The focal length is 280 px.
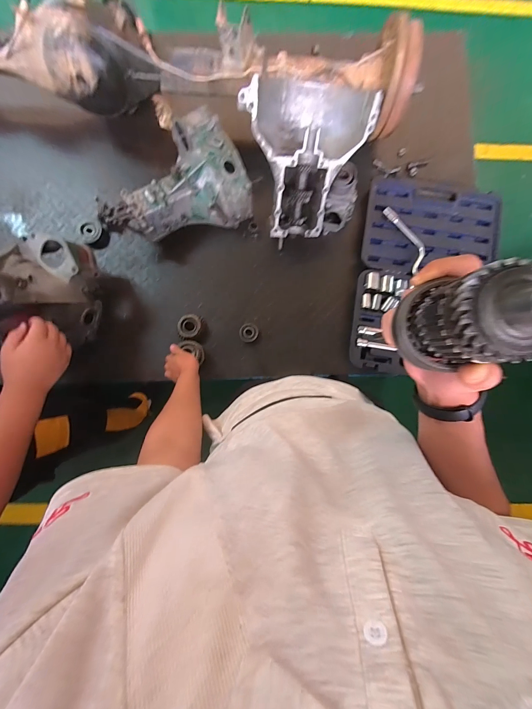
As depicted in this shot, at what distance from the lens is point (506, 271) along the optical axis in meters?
0.149

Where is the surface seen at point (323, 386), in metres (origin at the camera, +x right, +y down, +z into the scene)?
(0.102, 0.056, 0.497)

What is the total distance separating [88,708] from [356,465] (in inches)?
8.91

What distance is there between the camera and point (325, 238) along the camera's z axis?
2.652ft

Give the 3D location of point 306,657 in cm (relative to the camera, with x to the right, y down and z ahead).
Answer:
(2.0, 15.2, 14.1)

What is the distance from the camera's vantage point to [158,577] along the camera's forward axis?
0.567 feet

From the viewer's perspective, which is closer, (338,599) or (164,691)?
(164,691)

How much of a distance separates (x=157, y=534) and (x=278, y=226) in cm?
70.1

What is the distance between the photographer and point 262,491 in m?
0.225

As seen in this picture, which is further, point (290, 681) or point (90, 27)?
point (90, 27)

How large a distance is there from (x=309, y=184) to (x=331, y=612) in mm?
796

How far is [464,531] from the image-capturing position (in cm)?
20.4

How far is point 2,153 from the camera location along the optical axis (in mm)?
814

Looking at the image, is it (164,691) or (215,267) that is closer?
(164,691)

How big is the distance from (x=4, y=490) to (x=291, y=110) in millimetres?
924

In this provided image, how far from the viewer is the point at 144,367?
789mm

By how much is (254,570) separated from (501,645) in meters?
0.133

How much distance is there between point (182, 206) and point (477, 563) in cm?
84.7

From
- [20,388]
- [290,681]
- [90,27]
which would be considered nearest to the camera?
[290,681]

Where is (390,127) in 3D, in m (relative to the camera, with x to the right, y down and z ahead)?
(0.322, -0.589, 0.726)

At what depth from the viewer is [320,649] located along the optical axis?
145mm

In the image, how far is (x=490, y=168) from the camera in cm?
161.2

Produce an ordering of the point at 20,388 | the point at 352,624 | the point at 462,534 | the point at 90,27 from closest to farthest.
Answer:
1. the point at 352,624
2. the point at 462,534
3. the point at 20,388
4. the point at 90,27
